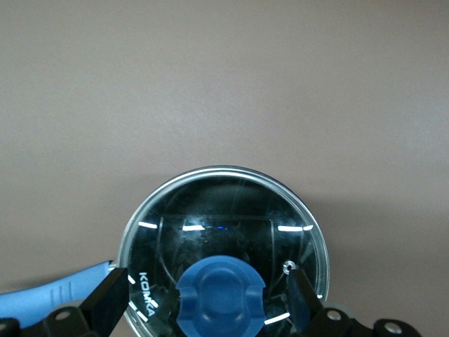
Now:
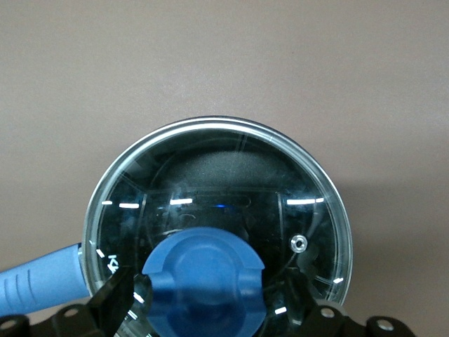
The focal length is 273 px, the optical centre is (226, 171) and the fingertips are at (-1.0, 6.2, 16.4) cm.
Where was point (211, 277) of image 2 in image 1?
[225, 292]
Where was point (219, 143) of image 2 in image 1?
[224, 182]
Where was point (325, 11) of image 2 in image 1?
[314, 75]
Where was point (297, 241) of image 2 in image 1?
[288, 266]
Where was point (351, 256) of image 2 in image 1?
[328, 276]
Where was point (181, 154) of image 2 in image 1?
[193, 189]
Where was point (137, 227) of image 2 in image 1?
[165, 251]
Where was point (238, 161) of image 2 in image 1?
[239, 195]
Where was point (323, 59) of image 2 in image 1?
[311, 112]
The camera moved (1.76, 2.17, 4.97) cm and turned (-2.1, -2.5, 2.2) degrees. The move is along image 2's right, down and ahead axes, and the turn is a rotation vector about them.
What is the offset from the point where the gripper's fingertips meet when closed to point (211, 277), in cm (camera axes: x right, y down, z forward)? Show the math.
Same point in image 1: (225, 292)
Lens distortion: small
Corrected for the turn = (225, 292) rotated by (2.1, 2.5, -2.2) degrees = (241, 280)
Disparity in x = 241 - 211 = 30 px
Pixels from centre = 241 - 226 = 15 px
Depth = (focal length × move right - pixels from centre × move ahead) / disparity = (273 × 1.76 - 15 × 4.97) / 30 = (480.48 - 74.55) / 30 = 405.93 / 30 = 13.5 cm
Right of the camera = (x - centre x) × depth / focal length = (211 - 226) × 13.5 / 273 = -0.7 cm
Down from the camera = (y - centre y) × depth / focal length = (277 - 171) × 13.5 / 273 = 5.2 cm
Offset = (right, down, depth) - fingertips = (-0.7, 5.2, 13.5) - (-1.0, 6.2, 16.4) = (0.3, -1.0, -2.9) cm
If I closed now, would that point be between the fingertips? maybe
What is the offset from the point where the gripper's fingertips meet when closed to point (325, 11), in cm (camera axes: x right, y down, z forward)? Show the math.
Same point in image 1: (314, 75)
Lens distortion: small
Corrected for the turn = (314, 75) rotated by (2.1, 2.5, -2.2) degrees = (325, 58)
Disparity in y = 58 - 11 = 47 px
Pixels from centre = 58 - 171 = -113 px
Depth = (focal length × move down - pixels from centre × move ahead) / disparity = (273 × 2.17 - (-113) × 4.97) / 47 = (592.41 - (-561.61)) / 47 = 1154.02 / 47 = 24.6 cm
Right of the camera ≈ 9.0 cm
Down from the camera ≈ -14.6 cm
Offset = (right, down, depth) - fingertips = (9.0, -14.6, 24.6) - (-1.0, 6.2, 16.4) = (10.0, -20.8, 8.2) cm
If I closed now, would that point be between the fingertips? no
